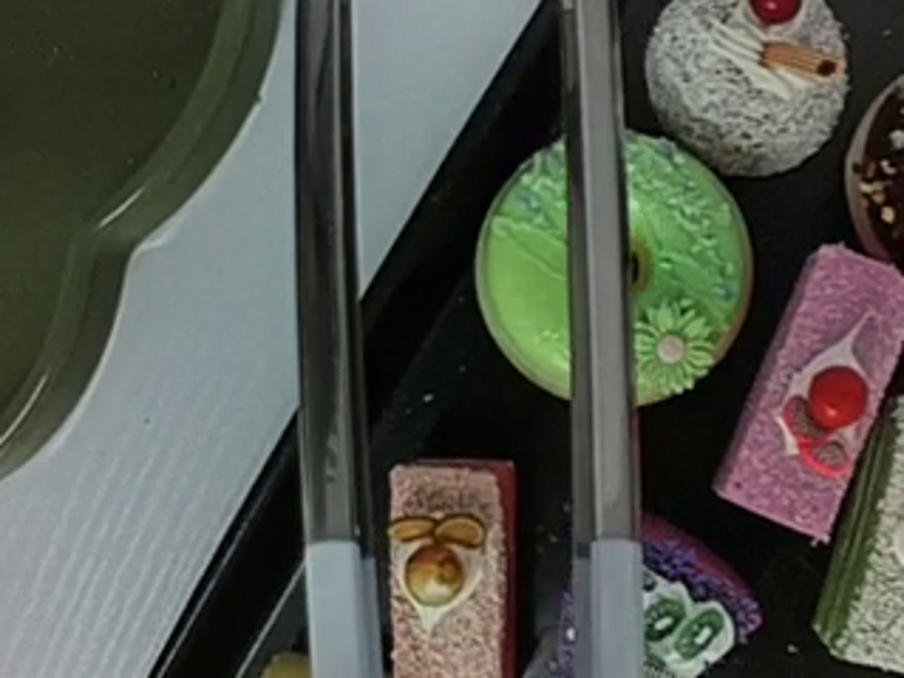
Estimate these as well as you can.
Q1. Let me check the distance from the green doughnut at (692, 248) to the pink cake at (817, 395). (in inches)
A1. 1.8 in.

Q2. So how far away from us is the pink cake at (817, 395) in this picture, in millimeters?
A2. 206 mm.

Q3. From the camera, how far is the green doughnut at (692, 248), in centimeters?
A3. 22.5 cm.

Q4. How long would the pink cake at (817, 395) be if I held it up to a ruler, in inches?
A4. 2.5 in.

